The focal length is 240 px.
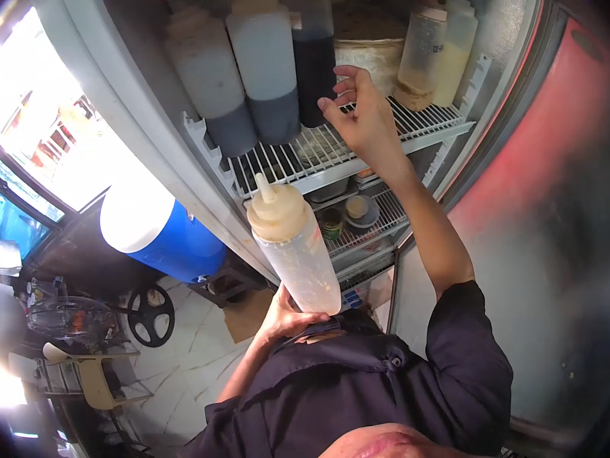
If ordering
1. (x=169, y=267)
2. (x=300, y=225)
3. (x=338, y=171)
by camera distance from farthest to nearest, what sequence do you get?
(x=169, y=267), (x=338, y=171), (x=300, y=225)

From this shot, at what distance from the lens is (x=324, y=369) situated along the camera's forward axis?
23.6 cm

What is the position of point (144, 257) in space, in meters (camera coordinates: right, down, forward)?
(-0.509, 0.093, 0.616)

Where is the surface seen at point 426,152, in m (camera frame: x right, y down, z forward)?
(0.354, -0.218, 0.588)

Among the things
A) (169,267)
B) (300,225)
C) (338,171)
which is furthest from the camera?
(169,267)

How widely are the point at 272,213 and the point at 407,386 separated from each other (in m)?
0.224

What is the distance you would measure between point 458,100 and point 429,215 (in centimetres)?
36.1

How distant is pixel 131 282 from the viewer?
1466mm

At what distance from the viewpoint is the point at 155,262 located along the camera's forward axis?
2.188 ft

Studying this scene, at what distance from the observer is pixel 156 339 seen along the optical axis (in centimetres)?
141.7

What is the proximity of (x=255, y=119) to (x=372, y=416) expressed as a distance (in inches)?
16.33

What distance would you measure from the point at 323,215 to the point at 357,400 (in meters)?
0.604

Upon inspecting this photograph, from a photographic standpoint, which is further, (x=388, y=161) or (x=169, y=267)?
(x=169, y=267)

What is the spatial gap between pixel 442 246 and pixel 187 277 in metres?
0.952

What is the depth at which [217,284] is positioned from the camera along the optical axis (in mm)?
1453

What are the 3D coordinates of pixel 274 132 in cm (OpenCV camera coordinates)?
(-4.9, -15.8, 35.8)

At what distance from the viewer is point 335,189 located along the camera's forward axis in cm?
71.9

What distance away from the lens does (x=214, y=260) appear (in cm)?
97.1

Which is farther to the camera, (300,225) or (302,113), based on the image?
(302,113)

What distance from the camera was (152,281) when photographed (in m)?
1.596

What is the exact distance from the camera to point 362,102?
0.223 meters

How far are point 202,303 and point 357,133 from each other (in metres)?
1.556
